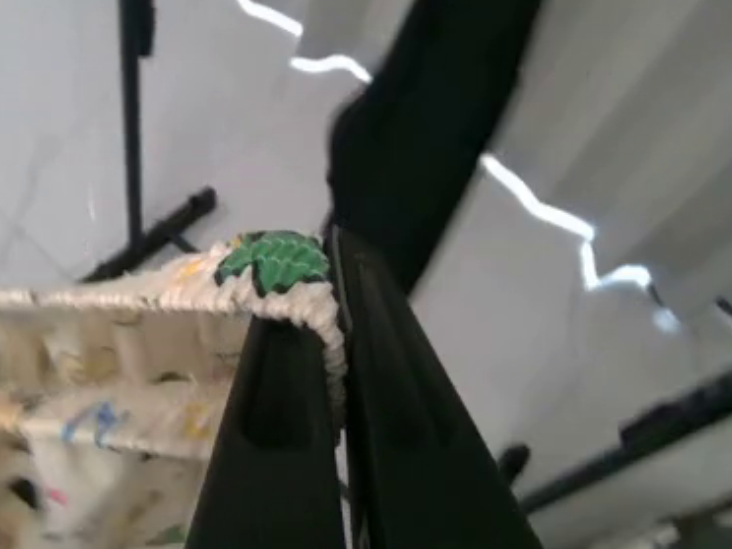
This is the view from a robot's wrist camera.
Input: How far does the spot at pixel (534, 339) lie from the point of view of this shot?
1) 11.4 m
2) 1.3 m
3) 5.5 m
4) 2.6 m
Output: 2
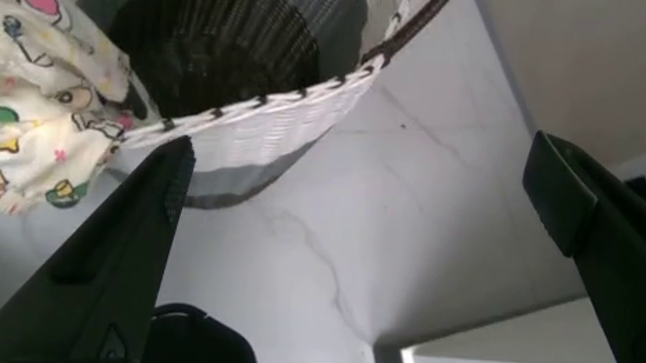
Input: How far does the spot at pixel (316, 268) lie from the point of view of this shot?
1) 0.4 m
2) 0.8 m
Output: 2
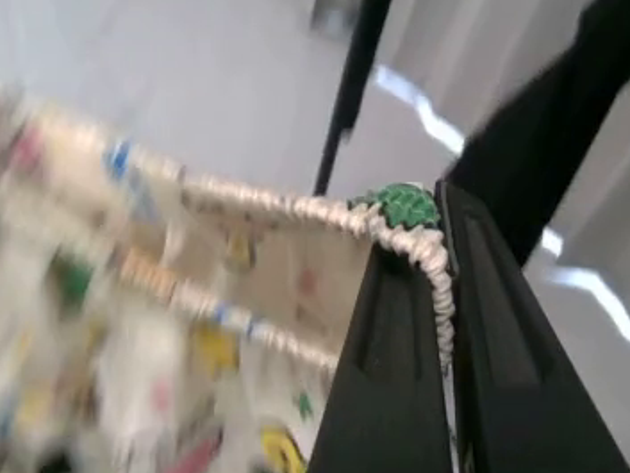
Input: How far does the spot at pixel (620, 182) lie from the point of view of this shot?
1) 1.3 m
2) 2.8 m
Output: 1
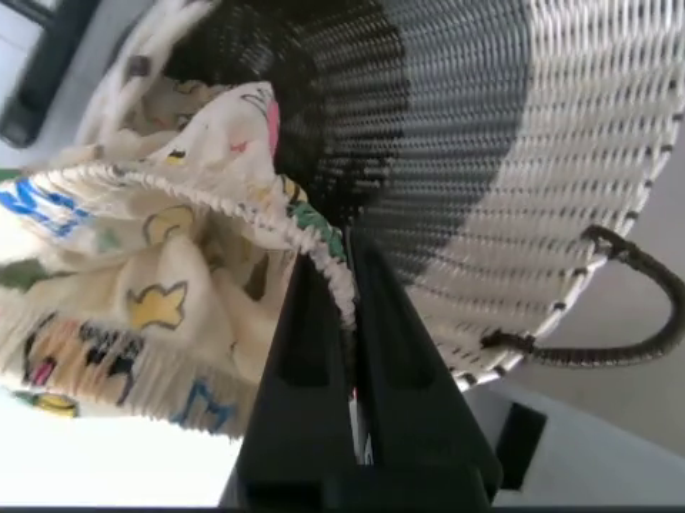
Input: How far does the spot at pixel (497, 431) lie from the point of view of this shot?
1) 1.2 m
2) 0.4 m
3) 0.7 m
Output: 1
